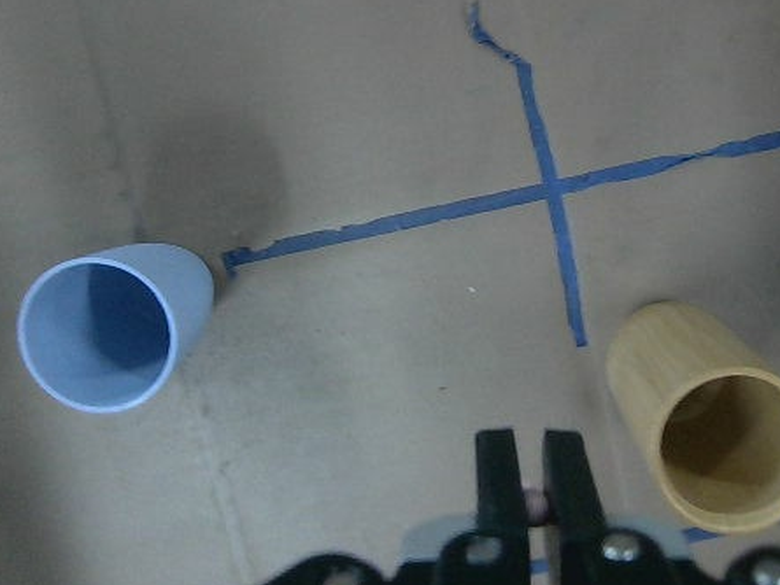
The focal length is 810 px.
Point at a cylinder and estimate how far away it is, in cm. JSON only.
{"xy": [728, 435], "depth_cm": 46.2}
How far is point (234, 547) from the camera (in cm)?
52.5
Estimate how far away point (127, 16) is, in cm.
48.4
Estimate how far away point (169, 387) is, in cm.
51.2
